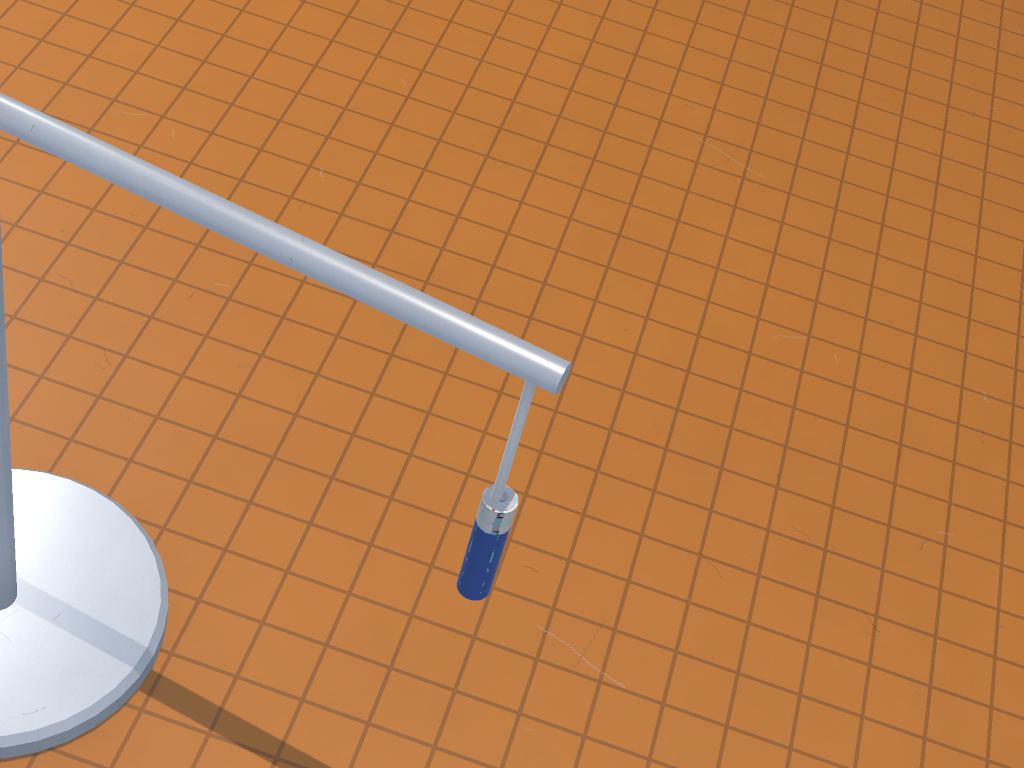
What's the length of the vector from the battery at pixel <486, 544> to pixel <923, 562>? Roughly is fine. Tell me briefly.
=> My estimate is 34 cm.
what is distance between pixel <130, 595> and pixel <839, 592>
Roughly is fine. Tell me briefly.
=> About 31 cm, straight-line.
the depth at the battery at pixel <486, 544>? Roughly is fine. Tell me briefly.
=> Close to 47 cm.
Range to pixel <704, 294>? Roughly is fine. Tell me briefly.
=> Somewhere near 84 cm.
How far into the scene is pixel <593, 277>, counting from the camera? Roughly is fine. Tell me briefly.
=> The camera is 84 cm from pixel <593, 277>.
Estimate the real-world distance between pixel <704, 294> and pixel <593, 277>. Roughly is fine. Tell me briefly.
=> approx 6 cm
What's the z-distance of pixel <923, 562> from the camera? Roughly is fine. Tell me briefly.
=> I'd say 75 cm.
